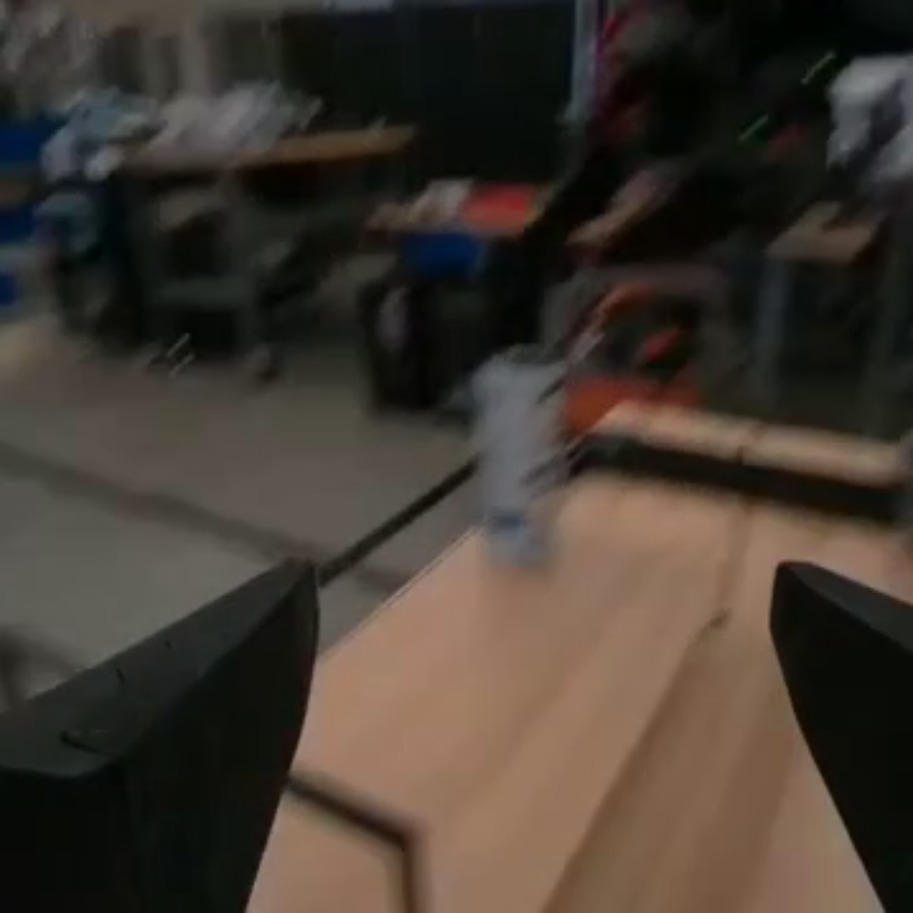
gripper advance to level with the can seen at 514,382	16.9 inches
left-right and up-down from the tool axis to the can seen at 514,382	right 0.2 inches; down 3.1 inches
